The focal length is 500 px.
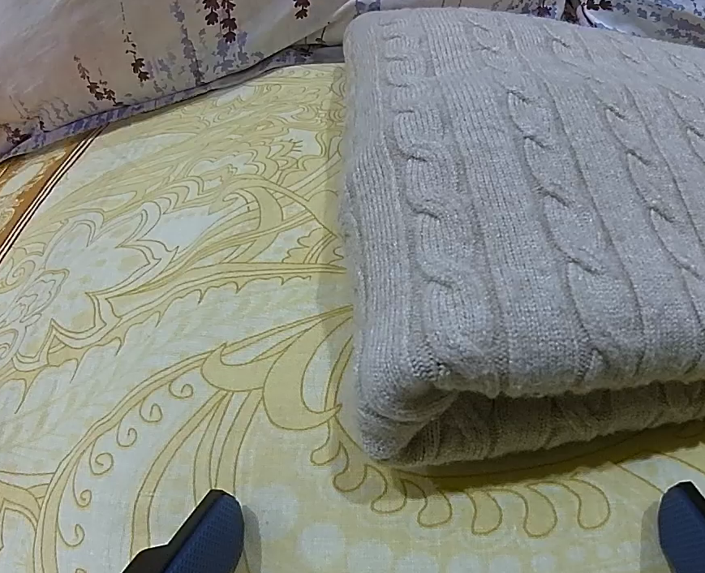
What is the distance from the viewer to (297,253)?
0.179m

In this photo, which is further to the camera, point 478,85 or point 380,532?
point 478,85

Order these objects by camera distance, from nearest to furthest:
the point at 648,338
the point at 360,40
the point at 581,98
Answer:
1. the point at 648,338
2. the point at 581,98
3. the point at 360,40

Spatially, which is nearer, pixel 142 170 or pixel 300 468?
pixel 300 468

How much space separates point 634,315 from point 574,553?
0.184 ft

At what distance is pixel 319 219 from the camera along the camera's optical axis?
0.191m

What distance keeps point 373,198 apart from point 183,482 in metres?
0.087

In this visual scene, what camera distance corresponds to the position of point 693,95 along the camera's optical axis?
0.430ft

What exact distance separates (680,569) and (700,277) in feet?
0.210

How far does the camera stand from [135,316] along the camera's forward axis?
17.1cm

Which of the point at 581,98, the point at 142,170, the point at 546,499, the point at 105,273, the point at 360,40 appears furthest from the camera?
the point at 142,170

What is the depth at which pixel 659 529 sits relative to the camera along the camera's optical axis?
90 mm

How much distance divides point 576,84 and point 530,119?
1.11 inches

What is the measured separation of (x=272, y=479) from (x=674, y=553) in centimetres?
9.8

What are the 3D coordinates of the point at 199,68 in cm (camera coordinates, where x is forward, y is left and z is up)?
(31.1, 11.0, 15.0)

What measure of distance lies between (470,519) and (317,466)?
4.0cm

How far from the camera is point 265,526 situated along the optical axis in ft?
0.360

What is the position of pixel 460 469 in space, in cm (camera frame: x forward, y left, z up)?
(11.3, -2.5, -4.4)

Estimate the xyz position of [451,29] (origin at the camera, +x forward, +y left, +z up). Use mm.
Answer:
(157, -30, 91)

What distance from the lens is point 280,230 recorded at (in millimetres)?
190

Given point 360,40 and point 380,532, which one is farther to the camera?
point 360,40

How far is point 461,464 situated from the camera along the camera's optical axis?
4.46 inches

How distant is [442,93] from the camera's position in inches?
5.12
